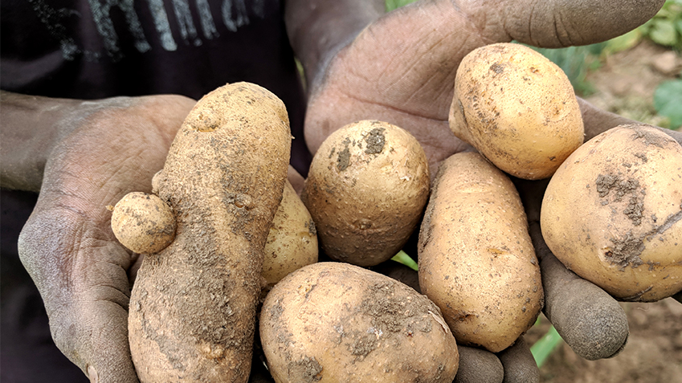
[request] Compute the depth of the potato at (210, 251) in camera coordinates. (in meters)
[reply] 0.277 meters
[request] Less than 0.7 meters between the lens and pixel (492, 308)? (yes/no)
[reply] yes
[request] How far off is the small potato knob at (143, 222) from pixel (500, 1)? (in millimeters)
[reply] 195 millimeters
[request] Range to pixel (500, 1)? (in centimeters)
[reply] 34.6 centimeters
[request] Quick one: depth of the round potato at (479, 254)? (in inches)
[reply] 11.9 inches
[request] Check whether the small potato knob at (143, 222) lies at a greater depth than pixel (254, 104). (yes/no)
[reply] no
